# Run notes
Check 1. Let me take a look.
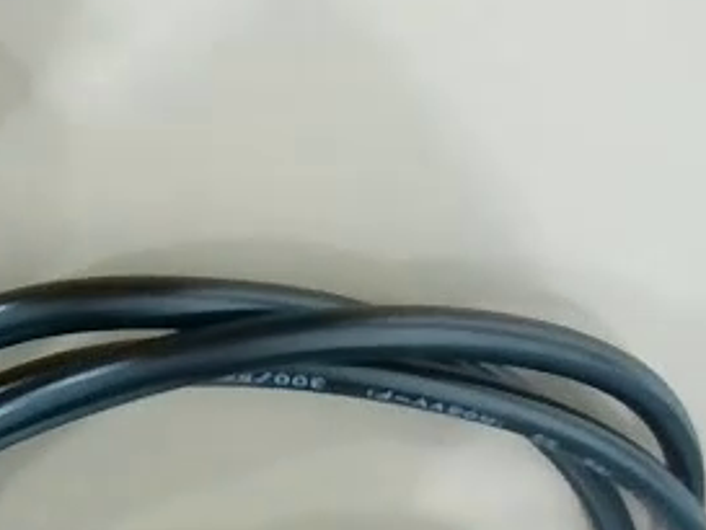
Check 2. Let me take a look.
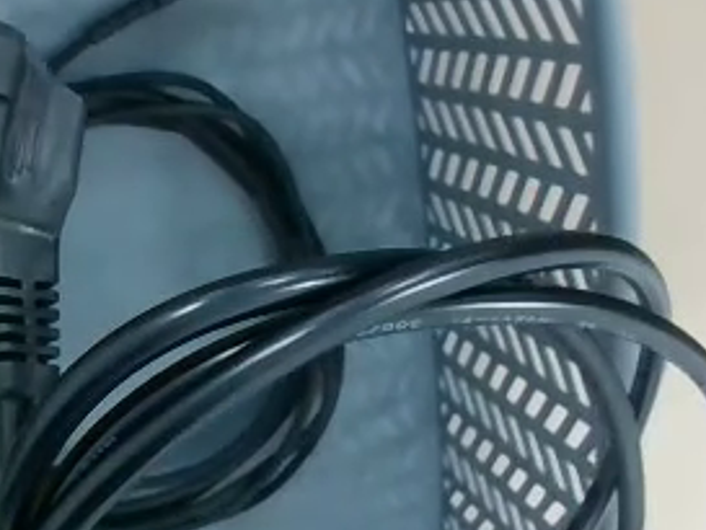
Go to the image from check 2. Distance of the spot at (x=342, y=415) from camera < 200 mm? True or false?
False.

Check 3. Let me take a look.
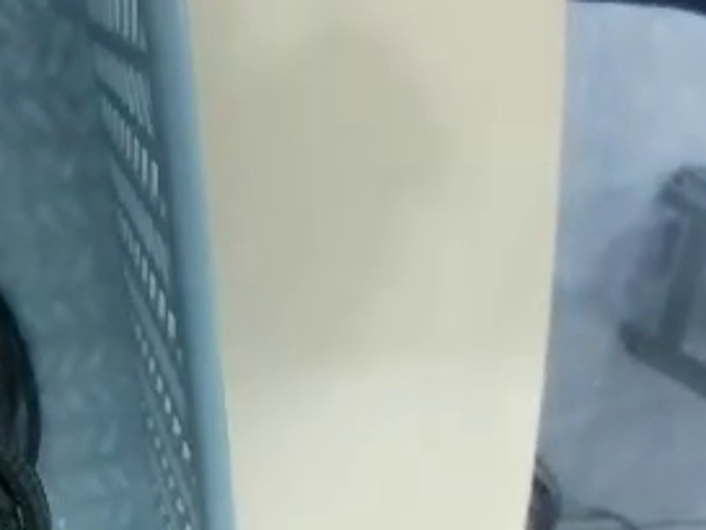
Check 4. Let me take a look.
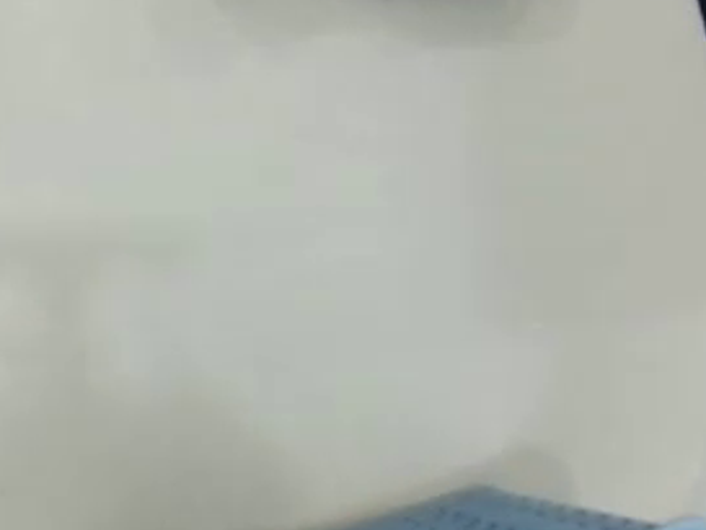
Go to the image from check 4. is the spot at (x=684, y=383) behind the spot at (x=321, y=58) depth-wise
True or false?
True.

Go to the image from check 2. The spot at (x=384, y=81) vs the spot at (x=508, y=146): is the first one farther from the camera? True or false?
True.

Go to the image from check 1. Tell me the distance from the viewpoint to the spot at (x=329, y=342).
114 mm.

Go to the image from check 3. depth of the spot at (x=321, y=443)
364 mm.

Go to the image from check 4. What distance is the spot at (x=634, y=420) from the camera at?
426 mm.

